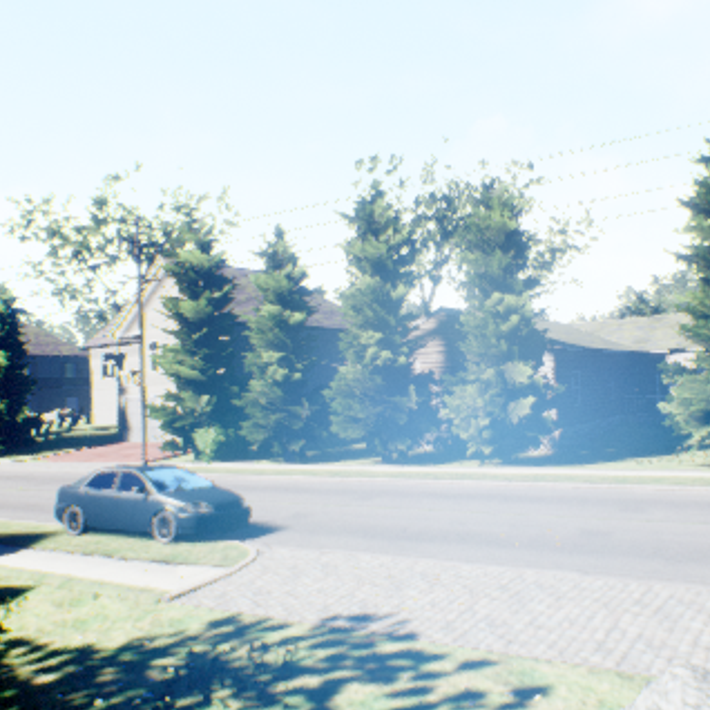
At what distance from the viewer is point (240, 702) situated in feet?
25.9

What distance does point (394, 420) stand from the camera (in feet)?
99.3

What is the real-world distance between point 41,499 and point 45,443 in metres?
24.2

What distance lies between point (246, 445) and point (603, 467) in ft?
59.8

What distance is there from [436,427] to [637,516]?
15.0 metres

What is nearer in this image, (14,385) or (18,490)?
(18,490)

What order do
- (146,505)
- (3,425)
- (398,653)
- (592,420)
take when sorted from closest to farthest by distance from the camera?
(398,653)
(146,505)
(592,420)
(3,425)

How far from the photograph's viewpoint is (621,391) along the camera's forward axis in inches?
1459

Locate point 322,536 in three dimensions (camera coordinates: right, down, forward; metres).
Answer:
(-0.59, 4.02, 16.08)

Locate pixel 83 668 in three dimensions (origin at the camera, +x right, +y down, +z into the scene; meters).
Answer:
(-3.21, 3.84, 9.42)

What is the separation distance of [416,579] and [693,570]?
14.8 ft

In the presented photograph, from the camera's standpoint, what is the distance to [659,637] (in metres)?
8.22

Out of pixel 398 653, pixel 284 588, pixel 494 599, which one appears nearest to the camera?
pixel 398 653

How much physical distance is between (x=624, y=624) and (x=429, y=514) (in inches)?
360

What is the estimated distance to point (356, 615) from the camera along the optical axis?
408 inches

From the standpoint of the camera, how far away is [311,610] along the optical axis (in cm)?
1079

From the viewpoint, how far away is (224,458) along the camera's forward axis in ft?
115

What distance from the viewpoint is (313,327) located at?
48.6m

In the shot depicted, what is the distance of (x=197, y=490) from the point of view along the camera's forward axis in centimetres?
1710

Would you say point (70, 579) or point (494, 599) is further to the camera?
point (70, 579)

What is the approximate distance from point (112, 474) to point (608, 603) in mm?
12313

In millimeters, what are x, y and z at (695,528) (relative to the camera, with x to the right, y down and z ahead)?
(7076, 3606, 13856)

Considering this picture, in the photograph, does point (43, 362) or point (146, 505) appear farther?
point (43, 362)
